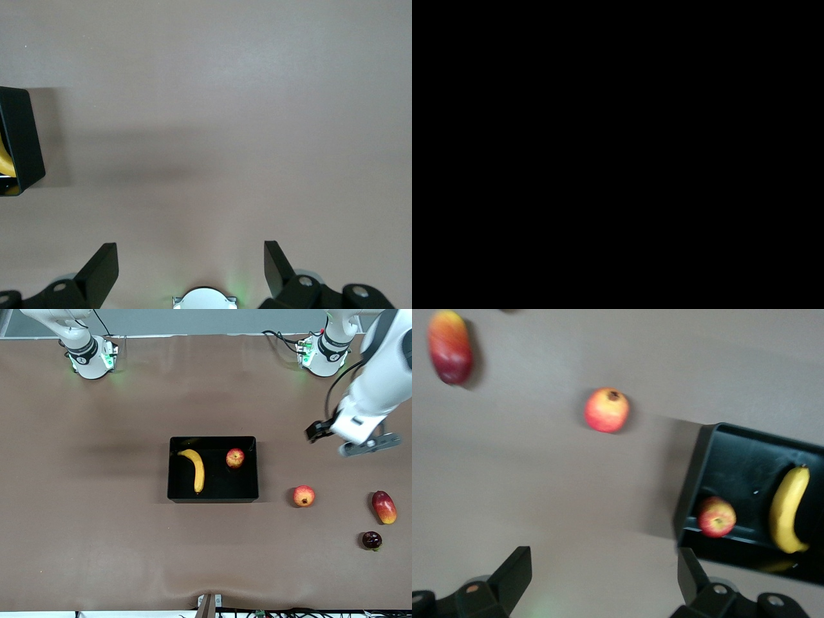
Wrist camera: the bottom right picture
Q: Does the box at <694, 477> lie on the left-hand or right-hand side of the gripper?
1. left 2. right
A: 2.
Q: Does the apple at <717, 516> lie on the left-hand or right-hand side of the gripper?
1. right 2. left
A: 1.
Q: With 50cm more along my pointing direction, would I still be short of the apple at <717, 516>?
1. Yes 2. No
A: 2.
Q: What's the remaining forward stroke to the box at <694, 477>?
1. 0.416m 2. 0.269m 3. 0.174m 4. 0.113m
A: 2.
